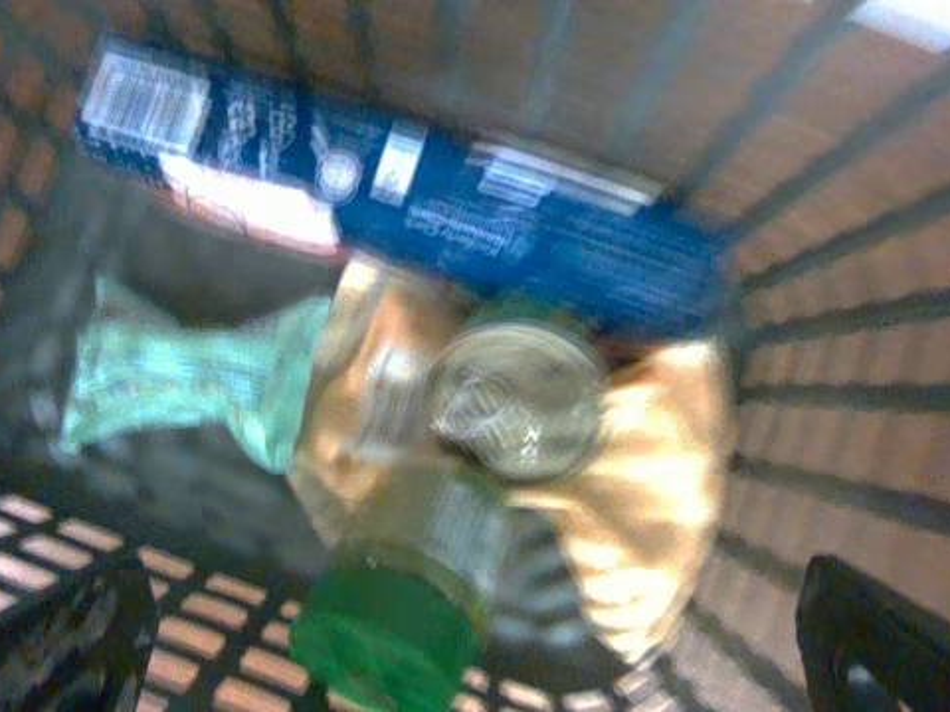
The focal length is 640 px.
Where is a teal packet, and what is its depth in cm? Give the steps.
Pixel: (163, 374)
Edge pixels: (75, 362), (307, 385)
Apparent span = sqrt((307 - 75)^2 + (385 - 362)^2) = 233 px
True span ≈ 10.2 cm
Distance from the camera = focal length * true span / apparent span = 640 * 10.2 / 233 = 28.0 cm
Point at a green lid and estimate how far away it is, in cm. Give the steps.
Pixel: (382, 643)
Edge pixels: (309, 600), (460, 679)
Apparent span = sqrt((460 - 309)^2 + (679 - 600)^2) = 170 px
True span ≈ 5.9 cm
Distance from the camera = focal length * true span / apparent span = 640 * 5.9 / 170 = 22.2 cm
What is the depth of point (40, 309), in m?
0.318
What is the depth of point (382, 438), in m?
0.295
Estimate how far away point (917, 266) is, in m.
0.215
